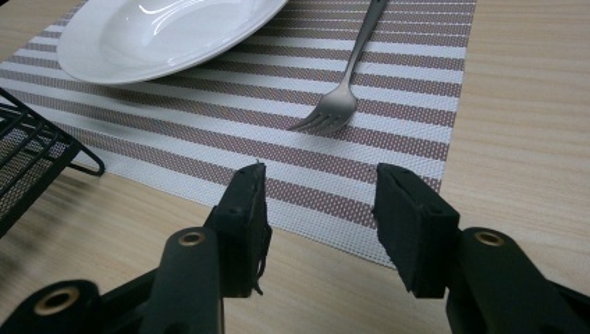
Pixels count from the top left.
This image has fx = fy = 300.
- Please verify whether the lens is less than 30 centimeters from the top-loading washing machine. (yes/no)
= Top-loading washing machine not visible
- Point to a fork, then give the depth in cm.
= (344, 89), 19 centimeters
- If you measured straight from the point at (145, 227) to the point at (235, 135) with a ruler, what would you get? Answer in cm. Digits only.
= 7
